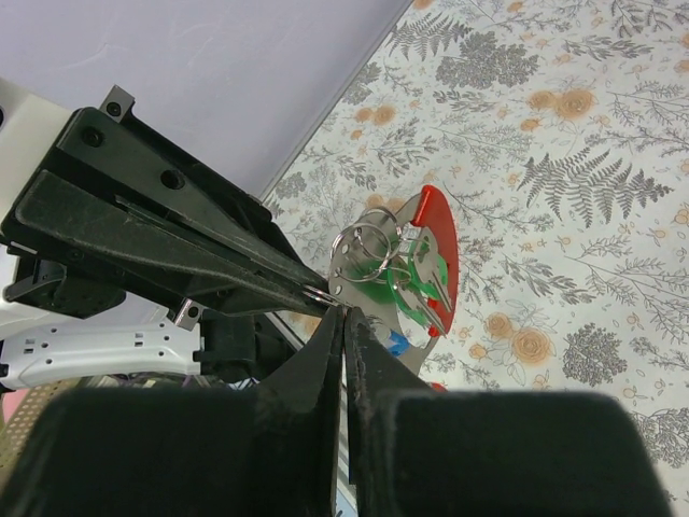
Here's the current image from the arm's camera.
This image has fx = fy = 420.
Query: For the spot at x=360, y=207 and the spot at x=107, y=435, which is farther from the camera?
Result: The spot at x=360, y=207.
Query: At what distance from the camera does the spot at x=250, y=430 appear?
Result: Around 32 millimeters.
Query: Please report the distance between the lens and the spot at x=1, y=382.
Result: Around 416 millimeters.
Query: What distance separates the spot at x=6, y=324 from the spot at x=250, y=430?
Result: Around 380 millimeters.
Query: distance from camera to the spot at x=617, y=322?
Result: Around 425 millimeters.
